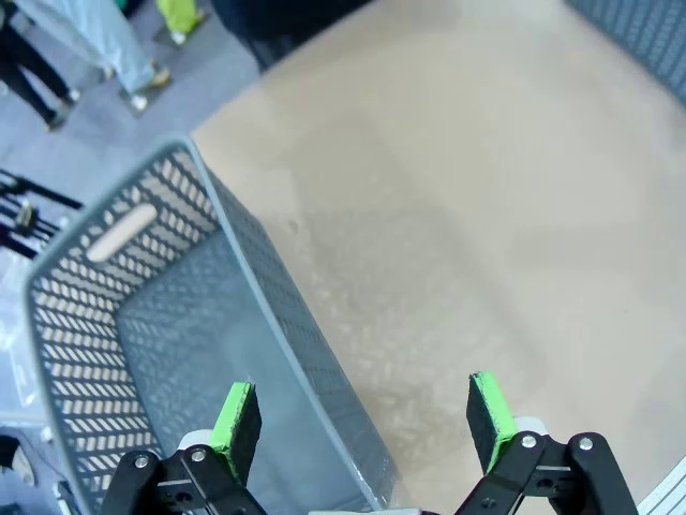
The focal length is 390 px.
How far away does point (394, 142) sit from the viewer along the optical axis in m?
0.36

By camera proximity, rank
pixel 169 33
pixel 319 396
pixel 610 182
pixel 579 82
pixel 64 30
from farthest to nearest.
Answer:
pixel 169 33 → pixel 64 30 → pixel 579 82 → pixel 610 182 → pixel 319 396

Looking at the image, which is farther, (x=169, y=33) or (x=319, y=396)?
(x=169, y=33)

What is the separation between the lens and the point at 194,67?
5.715ft

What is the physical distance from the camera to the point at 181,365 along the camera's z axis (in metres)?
0.35

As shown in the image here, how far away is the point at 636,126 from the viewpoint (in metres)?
0.30

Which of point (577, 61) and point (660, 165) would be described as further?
point (577, 61)

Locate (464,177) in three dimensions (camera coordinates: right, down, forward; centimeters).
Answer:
(10.9, -7.2, 33.0)

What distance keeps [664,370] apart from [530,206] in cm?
19.5

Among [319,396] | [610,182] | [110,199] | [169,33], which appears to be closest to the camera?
[319,396]

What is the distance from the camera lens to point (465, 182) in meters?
0.33

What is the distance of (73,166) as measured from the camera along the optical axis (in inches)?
72.01

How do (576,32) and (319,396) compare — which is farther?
(576,32)

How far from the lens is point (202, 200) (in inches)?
12.71

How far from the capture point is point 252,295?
0.35 meters

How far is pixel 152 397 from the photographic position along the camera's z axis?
0.35 metres

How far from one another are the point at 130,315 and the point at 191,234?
12.2 centimetres

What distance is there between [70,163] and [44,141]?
0.55m

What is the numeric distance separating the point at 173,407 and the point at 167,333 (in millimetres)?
74

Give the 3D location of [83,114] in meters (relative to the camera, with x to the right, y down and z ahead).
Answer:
(-1.637, -0.911, 1.947)

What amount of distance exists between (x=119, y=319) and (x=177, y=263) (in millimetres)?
99

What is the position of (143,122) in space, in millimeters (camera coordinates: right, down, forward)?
(-1023, -697, 1732)

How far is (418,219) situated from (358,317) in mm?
98
